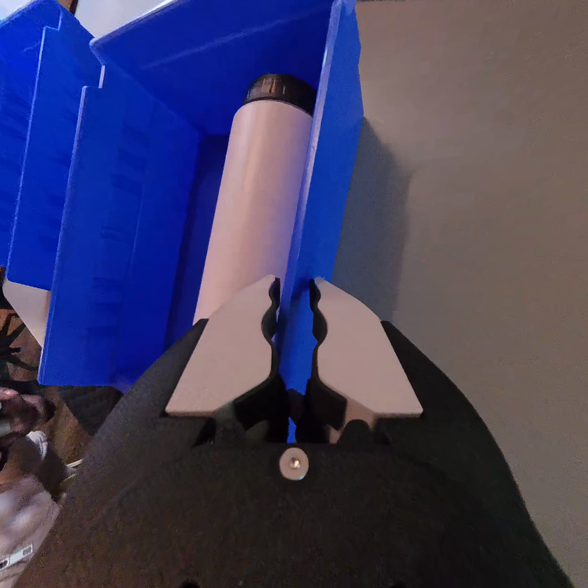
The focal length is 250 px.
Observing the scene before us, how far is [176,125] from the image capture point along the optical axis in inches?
9.92

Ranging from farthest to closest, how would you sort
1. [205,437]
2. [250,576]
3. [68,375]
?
1. [68,375]
2. [205,437]
3. [250,576]

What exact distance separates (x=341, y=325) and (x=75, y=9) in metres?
0.722

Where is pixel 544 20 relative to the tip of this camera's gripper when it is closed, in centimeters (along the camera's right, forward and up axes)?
(15.9, 1.0, 16.4)

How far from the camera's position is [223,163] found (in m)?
0.265

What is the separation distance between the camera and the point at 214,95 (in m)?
0.216

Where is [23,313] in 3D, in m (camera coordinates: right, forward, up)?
(-0.499, 0.454, -0.035)

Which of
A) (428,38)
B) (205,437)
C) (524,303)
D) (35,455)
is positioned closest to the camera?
(205,437)

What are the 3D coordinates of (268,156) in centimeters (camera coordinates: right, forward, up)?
(-1.6, 15.5, 8.6)

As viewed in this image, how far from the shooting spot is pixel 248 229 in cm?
15.6

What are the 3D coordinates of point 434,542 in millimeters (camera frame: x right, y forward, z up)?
(23, 41, -41)

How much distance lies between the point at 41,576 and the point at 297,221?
0.122m

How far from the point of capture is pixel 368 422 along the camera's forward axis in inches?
2.48

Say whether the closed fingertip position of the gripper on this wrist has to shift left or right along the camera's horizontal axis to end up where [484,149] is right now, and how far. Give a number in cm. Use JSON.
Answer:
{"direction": "right", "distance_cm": 13.0}

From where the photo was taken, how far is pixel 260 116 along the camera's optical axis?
15.6 cm

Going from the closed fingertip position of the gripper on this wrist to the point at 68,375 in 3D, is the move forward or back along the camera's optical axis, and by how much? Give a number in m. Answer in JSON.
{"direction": "forward", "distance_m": 0.071}

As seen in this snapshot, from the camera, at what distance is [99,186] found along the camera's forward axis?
0.208m

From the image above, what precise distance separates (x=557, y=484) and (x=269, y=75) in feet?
1.002

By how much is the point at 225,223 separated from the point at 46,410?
15.42 inches

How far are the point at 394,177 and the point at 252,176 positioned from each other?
110 millimetres

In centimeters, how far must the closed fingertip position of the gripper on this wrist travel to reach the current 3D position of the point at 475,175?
14.6

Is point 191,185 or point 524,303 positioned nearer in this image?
point 524,303

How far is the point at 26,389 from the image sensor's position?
1203 mm

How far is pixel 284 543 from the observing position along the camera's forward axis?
40mm

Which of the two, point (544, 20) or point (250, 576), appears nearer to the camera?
point (250, 576)

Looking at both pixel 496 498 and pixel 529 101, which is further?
pixel 529 101

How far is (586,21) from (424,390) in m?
0.246
